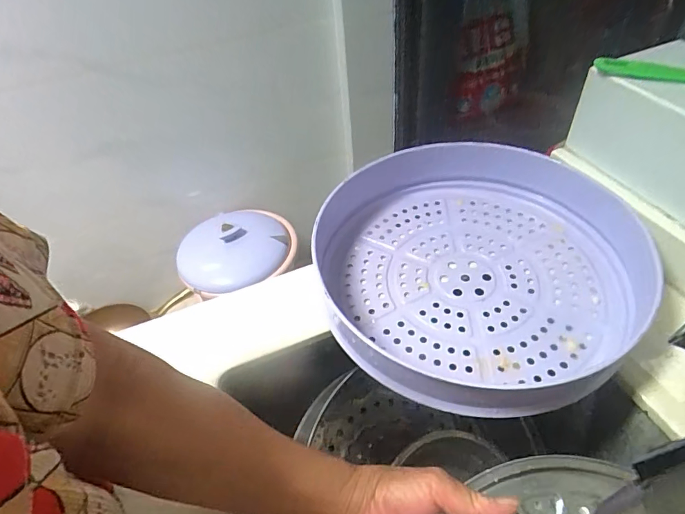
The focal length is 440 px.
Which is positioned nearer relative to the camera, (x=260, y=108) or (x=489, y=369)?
(x=489, y=369)

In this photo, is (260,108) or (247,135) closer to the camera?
(260,108)

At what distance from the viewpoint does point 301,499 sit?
0.289 m

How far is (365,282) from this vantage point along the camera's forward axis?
0.476 m

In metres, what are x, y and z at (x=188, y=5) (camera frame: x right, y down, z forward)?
(-0.230, -0.376, 0.650)

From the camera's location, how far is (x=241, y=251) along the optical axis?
3.795 feet

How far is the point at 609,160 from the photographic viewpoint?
0.563 meters

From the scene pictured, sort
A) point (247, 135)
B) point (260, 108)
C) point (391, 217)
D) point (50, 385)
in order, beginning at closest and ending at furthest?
point (50, 385)
point (391, 217)
point (260, 108)
point (247, 135)

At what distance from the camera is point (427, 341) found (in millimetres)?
419

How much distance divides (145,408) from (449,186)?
0.436m

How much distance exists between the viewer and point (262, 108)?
0.924 metres

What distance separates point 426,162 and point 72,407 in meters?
0.448

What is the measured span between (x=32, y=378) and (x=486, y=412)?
307mm

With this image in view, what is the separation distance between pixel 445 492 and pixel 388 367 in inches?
4.06

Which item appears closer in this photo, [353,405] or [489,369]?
[489,369]

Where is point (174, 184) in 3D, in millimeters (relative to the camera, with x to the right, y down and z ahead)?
(-465, -201, 1203)

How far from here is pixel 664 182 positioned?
565 mm

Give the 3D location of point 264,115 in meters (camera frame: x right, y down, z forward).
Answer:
(-0.170, -0.309, 0.952)

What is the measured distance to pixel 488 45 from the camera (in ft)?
4.204

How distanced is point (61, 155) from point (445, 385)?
3.850 feet

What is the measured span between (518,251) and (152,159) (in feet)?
3.244

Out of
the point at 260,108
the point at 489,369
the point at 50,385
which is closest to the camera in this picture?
the point at 50,385

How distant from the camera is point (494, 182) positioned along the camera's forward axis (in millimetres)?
552
